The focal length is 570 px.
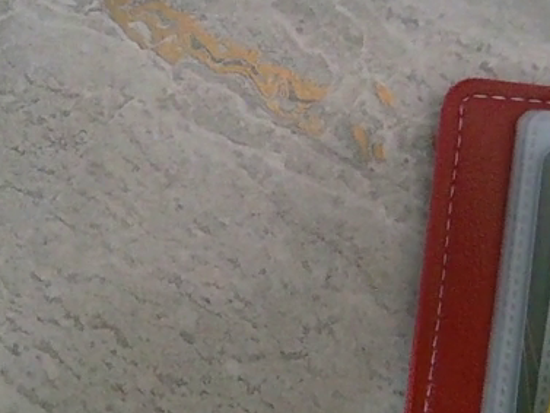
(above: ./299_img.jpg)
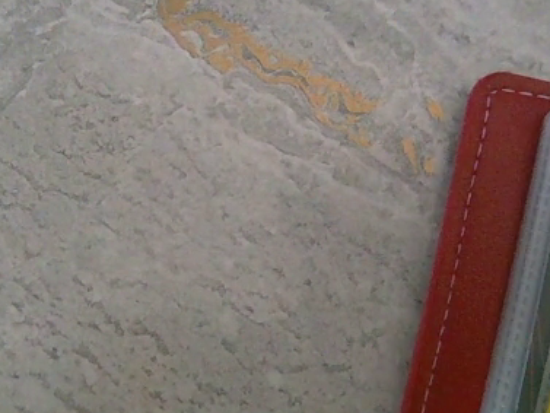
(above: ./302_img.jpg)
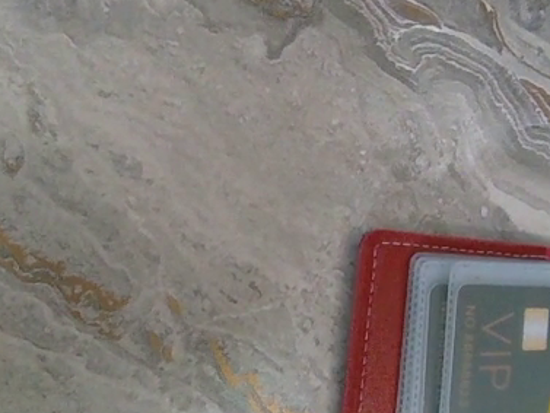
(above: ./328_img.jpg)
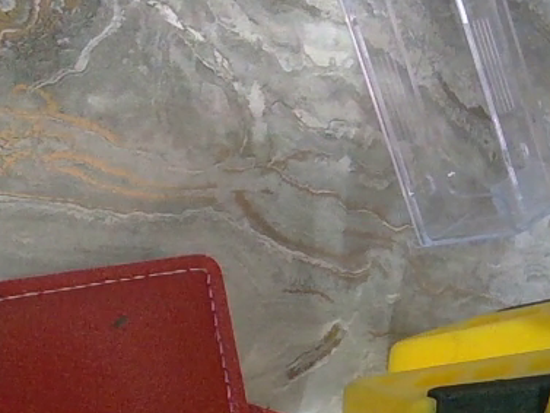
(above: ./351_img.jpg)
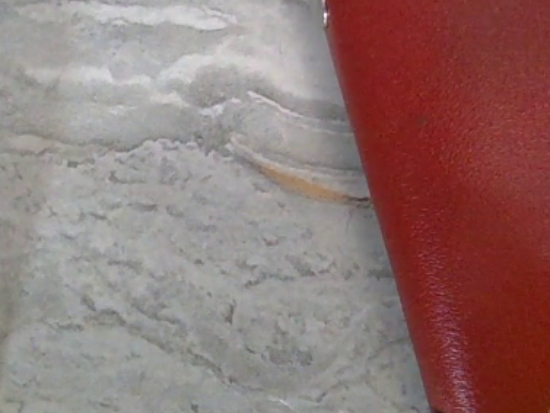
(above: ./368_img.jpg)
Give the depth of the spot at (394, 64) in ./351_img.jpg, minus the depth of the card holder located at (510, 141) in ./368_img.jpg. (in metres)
0.112
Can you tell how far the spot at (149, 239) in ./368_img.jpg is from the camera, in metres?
0.095
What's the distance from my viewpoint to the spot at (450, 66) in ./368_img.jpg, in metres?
0.081
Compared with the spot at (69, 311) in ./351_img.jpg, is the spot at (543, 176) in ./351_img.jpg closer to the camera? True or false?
false
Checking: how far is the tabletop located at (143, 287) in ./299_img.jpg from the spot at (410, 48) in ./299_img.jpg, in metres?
0.069
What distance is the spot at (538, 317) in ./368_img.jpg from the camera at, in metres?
0.088
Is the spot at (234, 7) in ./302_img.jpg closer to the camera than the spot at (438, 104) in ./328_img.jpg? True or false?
true
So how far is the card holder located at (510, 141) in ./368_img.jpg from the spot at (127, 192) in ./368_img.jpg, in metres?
0.059
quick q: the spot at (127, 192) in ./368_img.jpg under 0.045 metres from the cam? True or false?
false
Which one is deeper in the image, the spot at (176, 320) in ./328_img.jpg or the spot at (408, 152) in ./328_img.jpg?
spot at (408, 152) in ./328_img.jpg
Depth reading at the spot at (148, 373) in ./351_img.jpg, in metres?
0.111
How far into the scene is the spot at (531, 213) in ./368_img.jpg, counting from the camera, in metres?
0.085
